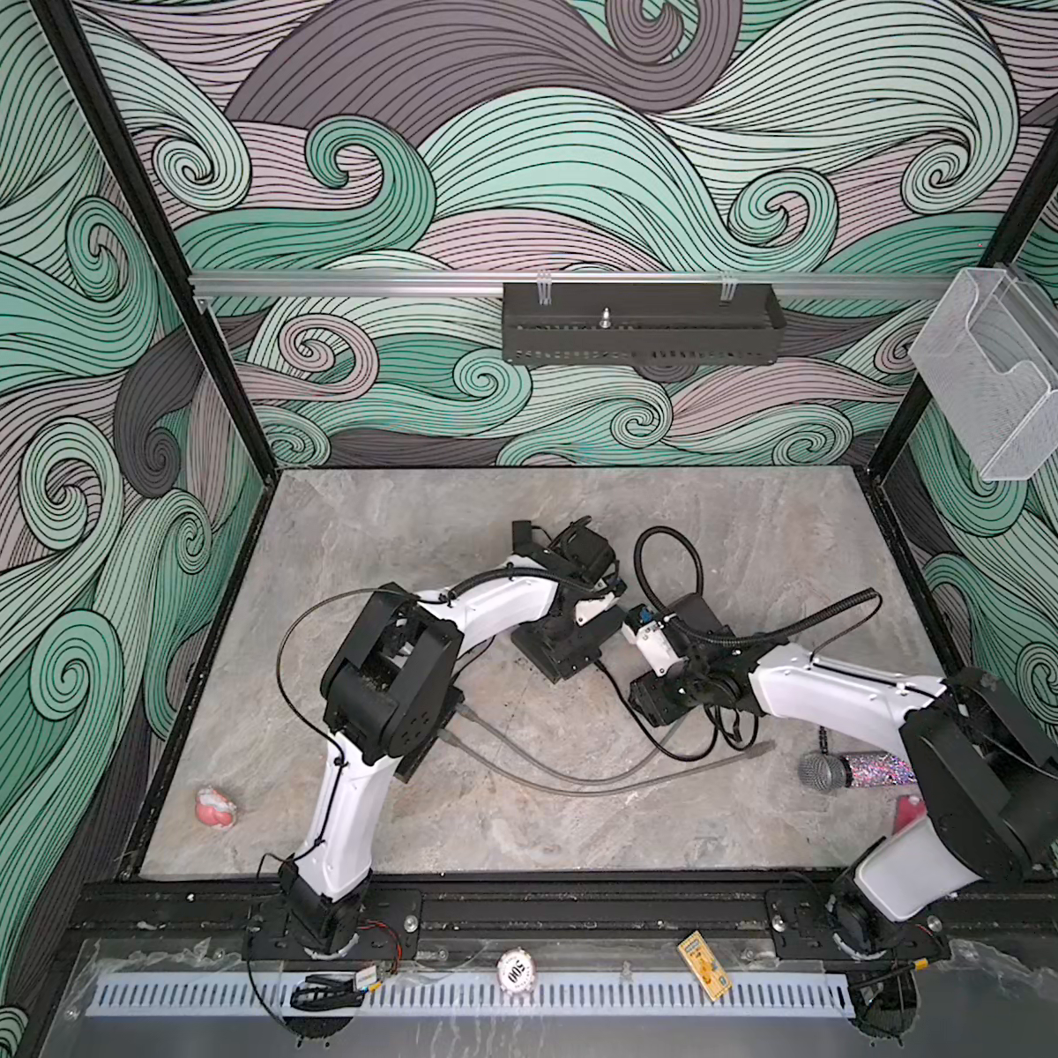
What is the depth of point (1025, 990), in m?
0.707
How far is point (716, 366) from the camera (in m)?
1.127
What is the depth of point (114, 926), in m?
0.754
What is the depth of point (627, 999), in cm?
70.5
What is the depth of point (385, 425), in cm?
123.6
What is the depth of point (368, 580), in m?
1.075
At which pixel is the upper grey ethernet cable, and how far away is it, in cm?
(524, 751), 88.6 cm
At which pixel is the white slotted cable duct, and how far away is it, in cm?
(530, 994), 70.6 cm
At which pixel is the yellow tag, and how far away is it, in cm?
(717, 980), 70.1 cm
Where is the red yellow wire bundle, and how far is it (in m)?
(399, 954), 0.719 m
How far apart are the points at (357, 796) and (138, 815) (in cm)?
50.6
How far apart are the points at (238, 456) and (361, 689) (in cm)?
79.4
